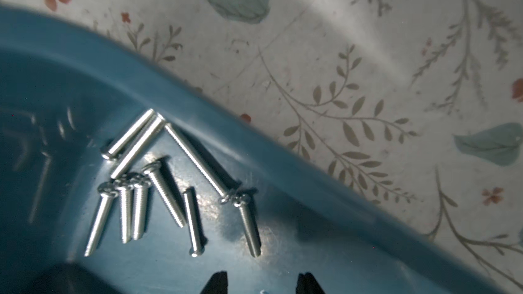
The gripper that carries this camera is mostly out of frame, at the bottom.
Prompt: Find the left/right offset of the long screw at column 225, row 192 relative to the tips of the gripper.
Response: 0.021 metres to the left

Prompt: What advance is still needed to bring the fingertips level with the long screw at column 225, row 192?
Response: 0.025 metres

